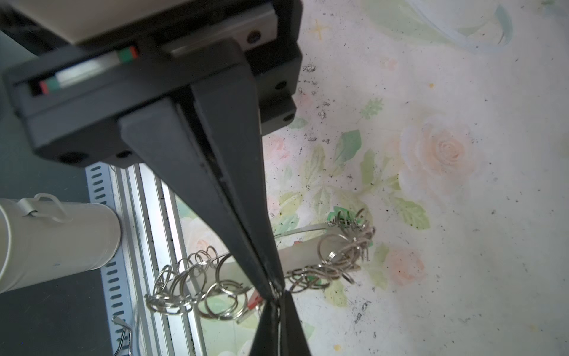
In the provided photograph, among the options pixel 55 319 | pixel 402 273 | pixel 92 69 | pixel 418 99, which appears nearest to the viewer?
pixel 92 69

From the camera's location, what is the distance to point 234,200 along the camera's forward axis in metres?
0.07

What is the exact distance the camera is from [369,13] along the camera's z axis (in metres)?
0.29

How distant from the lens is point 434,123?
268mm

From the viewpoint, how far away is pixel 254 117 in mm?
68

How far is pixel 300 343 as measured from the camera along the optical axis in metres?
0.06

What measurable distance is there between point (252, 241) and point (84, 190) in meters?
0.38

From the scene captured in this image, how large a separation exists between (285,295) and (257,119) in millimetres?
67

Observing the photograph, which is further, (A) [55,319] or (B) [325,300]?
(A) [55,319]

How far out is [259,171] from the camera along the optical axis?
72 millimetres

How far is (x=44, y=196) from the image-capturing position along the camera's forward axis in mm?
230

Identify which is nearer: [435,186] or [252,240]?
[252,240]

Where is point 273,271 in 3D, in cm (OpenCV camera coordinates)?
(-0.2, 3.2, 8.2)

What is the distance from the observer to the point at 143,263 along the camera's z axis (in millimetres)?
290

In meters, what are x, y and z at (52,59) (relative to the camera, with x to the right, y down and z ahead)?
(-0.069, -0.037, 0.061)

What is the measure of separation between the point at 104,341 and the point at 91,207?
7.08 inches
